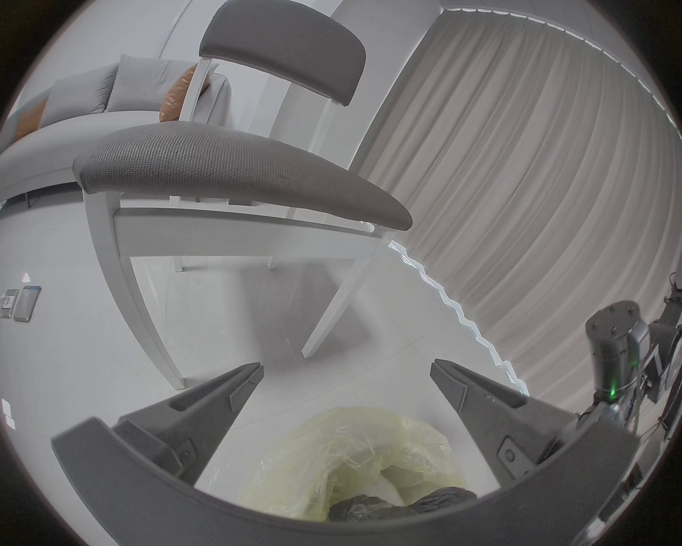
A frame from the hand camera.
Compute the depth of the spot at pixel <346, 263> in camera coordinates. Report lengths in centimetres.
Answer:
97.6
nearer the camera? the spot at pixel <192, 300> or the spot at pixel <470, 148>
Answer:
spot at pixel <192, 300>
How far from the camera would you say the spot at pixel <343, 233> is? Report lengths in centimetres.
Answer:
23.0
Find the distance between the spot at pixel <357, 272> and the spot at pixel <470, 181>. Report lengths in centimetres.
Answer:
131.7
